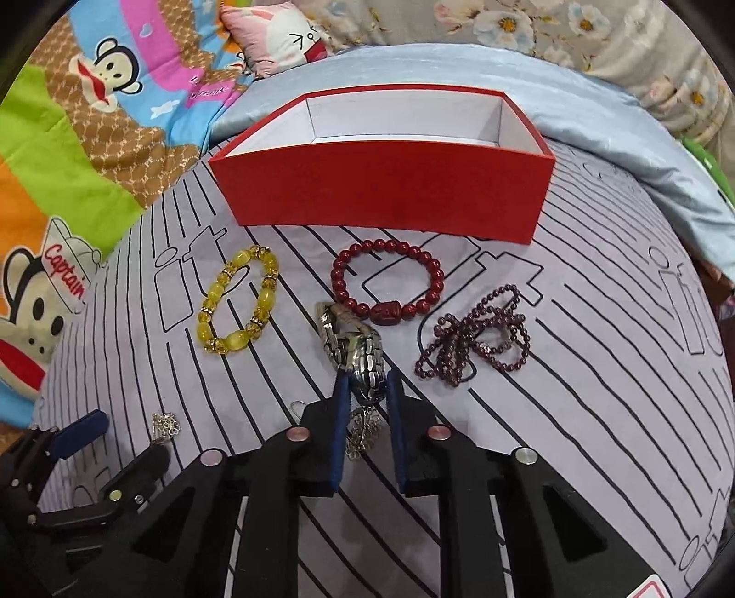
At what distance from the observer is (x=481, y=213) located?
0.511 feet

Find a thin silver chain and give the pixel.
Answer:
(363, 433)

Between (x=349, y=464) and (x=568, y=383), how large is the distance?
11.2 cm

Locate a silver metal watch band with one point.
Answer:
(363, 359)

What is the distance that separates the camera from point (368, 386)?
0.119 meters

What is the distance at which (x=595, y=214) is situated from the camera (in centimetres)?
17.6

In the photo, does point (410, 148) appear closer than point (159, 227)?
Yes

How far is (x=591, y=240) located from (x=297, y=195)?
21.6cm

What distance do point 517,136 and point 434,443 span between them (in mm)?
236

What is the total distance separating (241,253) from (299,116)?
0.192 metres

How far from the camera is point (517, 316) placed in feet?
0.404

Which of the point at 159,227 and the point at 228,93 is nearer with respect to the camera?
the point at 159,227

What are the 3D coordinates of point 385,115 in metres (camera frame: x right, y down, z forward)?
(0.019, -0.216, 0.265)

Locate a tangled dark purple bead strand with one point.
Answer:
[473,336]

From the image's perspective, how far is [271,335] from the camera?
15.2cm

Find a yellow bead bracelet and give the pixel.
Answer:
(205,329)

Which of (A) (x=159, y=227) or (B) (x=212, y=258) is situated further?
(A) (x=159, y=227)

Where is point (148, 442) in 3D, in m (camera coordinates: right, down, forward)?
(-0.133, 0.080, 0.119)

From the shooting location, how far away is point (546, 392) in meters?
0.113

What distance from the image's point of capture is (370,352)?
0.408 ft

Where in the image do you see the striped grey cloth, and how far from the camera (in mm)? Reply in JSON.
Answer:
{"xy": [574, 391], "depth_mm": 110}

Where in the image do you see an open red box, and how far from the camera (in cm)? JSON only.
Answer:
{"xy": [386, 184], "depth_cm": 15.5}

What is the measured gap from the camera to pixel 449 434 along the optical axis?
7.6 cm
